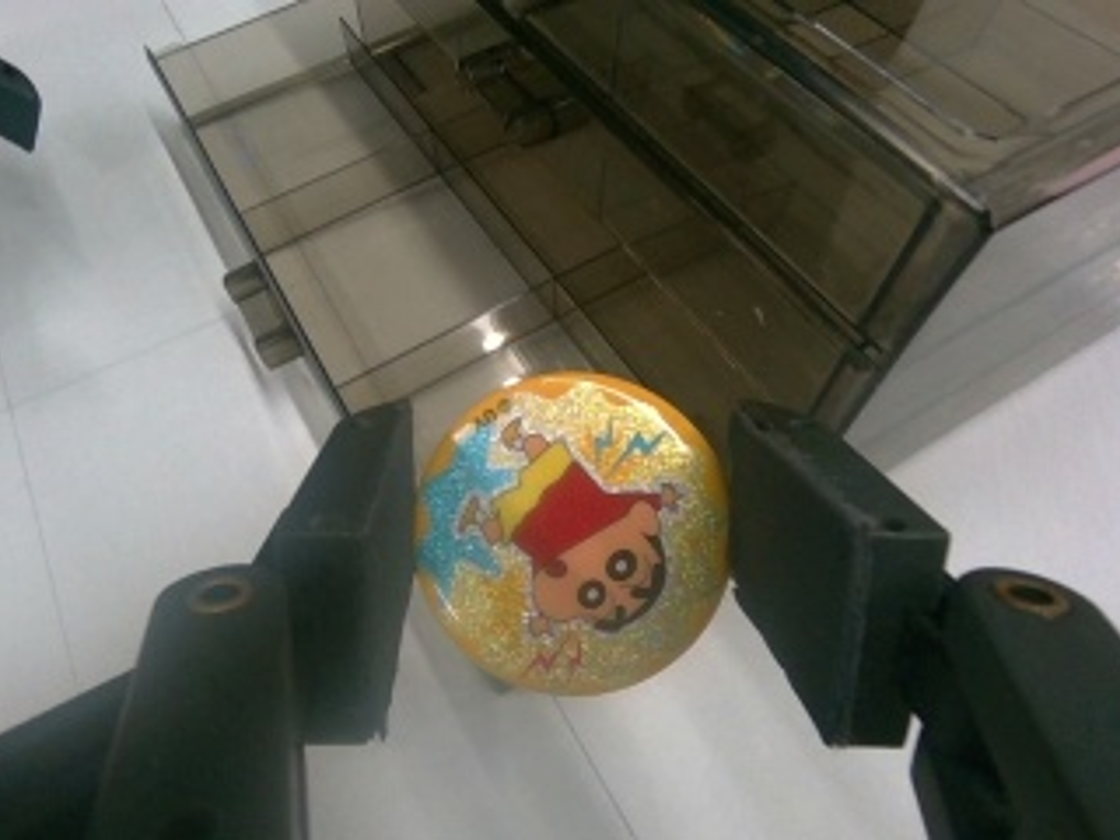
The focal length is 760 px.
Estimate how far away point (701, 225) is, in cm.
14.8
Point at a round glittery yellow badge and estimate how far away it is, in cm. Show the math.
Pixel: (572, 516)
Edges: (572, 376), (572, 691)
Size in the image = 691 - 376 = 315 px
True size ≈ 3.6 cm
Depth = focal length · true size / size in the image = 760 · 3.6 / 315 = 8.7 cm
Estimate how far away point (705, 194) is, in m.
0.143
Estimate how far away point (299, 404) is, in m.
0.206
